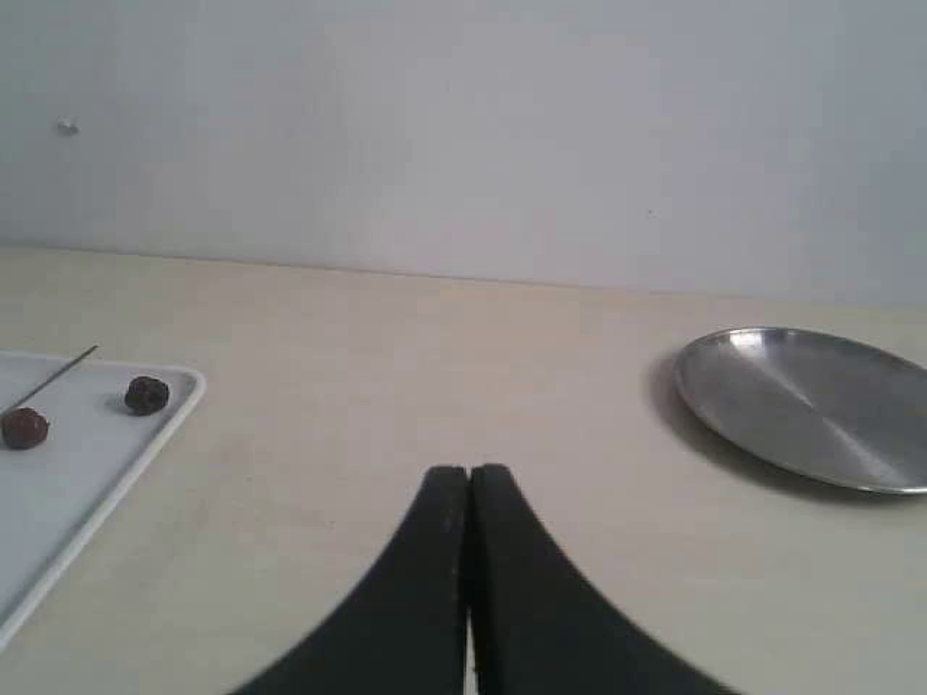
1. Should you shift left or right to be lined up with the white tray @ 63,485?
left
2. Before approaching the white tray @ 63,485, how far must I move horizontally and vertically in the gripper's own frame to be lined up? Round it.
left 0.23 m / down 0.16 m
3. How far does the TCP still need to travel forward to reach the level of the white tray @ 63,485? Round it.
approximately 0.26 m
